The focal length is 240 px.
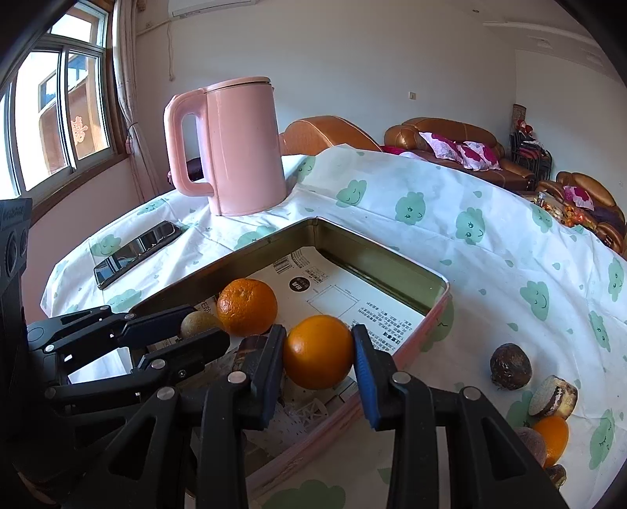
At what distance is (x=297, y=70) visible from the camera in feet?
5.573

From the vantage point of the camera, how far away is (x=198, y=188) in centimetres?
31.7

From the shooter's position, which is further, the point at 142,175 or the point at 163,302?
the point at 142,175

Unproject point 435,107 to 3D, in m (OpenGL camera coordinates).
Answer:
(1.487, 2.040, -2.234)

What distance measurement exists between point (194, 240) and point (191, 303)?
0.471 ft

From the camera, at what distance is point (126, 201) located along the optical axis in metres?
1.401

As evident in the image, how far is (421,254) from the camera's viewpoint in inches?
10.00

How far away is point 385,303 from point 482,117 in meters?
4.032

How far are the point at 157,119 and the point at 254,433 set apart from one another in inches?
98.05

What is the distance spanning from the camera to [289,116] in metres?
1.971

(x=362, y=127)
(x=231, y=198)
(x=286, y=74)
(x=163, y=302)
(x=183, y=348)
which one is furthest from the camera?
(x=362, y=127)

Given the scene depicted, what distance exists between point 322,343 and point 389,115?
2.865 m

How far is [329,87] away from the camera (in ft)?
6.180

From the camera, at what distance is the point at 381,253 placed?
0.193 m

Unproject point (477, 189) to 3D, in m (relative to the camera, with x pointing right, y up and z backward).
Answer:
(0.237, 0.117, -0.281)

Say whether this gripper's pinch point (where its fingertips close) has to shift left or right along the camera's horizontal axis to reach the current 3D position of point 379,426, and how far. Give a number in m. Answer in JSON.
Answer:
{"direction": "right", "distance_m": 0.019}

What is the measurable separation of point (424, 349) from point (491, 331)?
7.1cm

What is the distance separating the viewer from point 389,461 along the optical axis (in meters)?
0.101

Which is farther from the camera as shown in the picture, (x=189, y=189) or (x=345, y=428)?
(x=189, y=189)

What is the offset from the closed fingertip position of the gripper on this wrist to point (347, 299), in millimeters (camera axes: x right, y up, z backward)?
(26, 11, -78)

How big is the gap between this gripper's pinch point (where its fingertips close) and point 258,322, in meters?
0.055

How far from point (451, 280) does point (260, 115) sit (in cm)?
33.0

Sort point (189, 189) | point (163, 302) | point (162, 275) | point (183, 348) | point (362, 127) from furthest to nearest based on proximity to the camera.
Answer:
1. point (362, 127)
2. point (189, 189)
3. point (162, 275)
4. point (163, 302)
5. point (183, 348)

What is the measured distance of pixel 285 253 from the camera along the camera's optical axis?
9.35 inches

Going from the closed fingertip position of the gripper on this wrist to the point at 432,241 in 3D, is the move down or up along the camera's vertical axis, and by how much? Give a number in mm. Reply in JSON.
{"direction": "up", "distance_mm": 72}

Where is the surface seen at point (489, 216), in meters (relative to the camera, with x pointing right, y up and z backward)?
(0.241, 0.074, -0.267)

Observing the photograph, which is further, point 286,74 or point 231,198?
point 286,74
